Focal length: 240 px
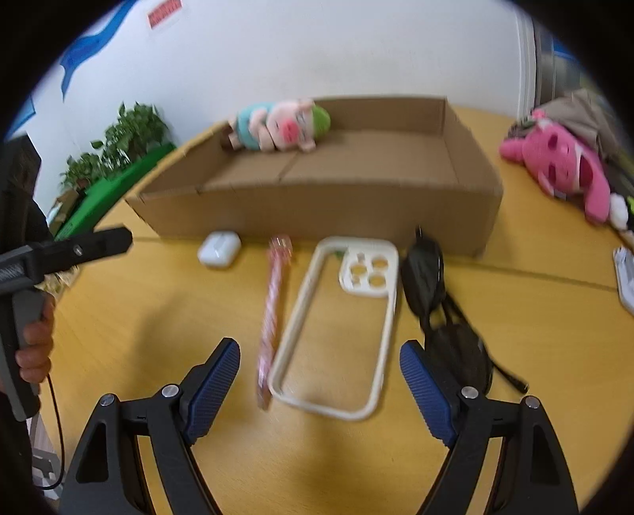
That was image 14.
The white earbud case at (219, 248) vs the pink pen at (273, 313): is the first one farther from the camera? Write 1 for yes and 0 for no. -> 1
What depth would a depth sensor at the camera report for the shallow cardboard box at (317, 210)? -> 20.1 centimetres
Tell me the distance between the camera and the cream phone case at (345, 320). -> 18.7 centimetres
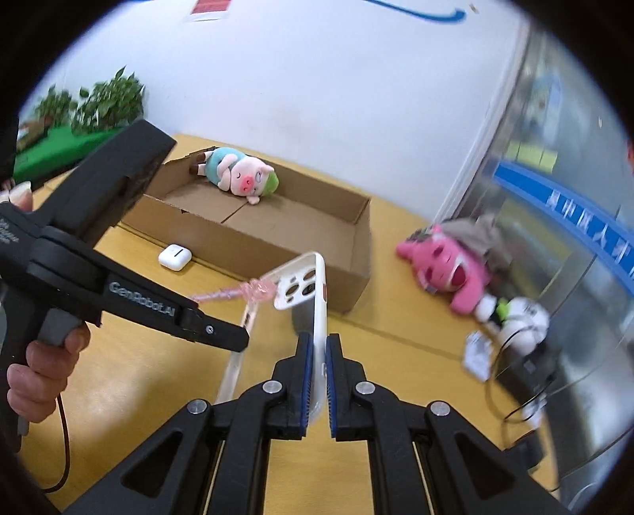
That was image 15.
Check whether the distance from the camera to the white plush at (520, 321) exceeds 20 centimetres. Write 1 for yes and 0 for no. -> 1
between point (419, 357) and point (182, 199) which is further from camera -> point (182, 199)
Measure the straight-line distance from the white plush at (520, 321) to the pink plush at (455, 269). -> 19.2 centimetres
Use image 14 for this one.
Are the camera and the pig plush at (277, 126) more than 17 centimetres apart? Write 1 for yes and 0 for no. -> 1
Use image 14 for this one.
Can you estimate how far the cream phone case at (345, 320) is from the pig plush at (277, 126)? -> 35.7 centimetres
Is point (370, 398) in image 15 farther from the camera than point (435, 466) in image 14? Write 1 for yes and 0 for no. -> 0
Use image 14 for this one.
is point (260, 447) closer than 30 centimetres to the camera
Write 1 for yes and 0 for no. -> 1
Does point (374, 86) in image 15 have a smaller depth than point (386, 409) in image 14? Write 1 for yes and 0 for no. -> 0
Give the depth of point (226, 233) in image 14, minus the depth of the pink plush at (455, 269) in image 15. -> -19.1 centimetres
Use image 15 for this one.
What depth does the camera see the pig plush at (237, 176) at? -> 48.6 centimetres
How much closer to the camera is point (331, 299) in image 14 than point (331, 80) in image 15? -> 55.0 centimetres
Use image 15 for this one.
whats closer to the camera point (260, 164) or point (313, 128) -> point (260, 164)
